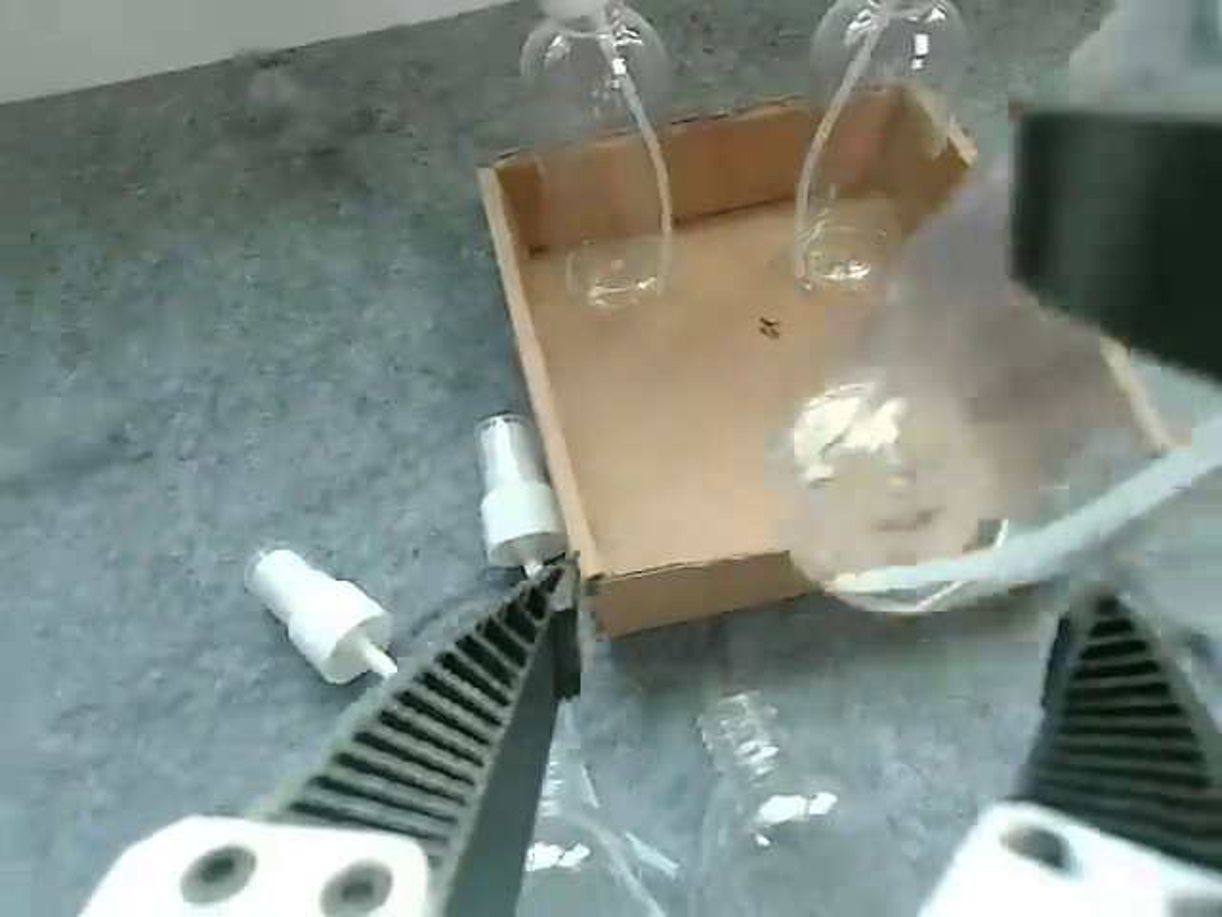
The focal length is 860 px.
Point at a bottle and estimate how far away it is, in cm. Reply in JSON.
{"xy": [596, 71], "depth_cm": 22.6}
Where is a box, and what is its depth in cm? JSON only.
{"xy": [659, 400], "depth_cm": 27.5}
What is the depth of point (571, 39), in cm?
22.0
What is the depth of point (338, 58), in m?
0.373
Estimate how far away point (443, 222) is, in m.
0.322
